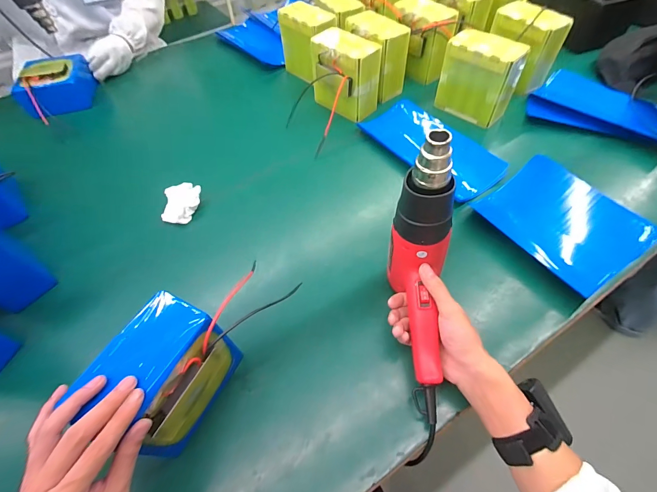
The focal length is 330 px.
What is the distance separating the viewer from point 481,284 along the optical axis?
0.558 m

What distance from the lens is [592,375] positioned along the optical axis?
1193 millimetres

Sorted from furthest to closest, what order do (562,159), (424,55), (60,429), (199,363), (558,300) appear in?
(424,55)
(562,159)
(558,300)
(199,363)
(60,429)

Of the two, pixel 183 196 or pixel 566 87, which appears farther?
pixel 566 87

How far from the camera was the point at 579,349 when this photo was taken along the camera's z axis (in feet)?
3.700

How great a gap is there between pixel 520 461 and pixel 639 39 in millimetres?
934

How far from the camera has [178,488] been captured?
1.251ft

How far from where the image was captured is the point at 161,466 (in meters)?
0.383

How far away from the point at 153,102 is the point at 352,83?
0.582 metres

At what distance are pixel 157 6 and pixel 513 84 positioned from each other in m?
1.001

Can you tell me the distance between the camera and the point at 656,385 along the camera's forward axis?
1099mm

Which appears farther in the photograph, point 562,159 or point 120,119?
point 120,119

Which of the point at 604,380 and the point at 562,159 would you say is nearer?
the point at 562,159

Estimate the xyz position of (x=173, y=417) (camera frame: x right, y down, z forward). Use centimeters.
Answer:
(-15.6, 17.3, 33.0)

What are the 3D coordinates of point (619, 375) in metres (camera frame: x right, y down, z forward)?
(1.029, 0.458, 1.162)

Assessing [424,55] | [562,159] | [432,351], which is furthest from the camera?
[424,55]

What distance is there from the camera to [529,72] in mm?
720

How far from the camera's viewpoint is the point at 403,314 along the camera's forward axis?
0.441m

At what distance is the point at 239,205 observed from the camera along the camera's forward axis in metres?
0.651

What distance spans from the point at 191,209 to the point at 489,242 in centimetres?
53.3

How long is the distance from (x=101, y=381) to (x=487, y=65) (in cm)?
77.6

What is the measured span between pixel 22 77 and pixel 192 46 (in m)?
0.446

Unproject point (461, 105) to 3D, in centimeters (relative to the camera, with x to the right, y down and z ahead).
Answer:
(29.2, -30.8, 72.0)
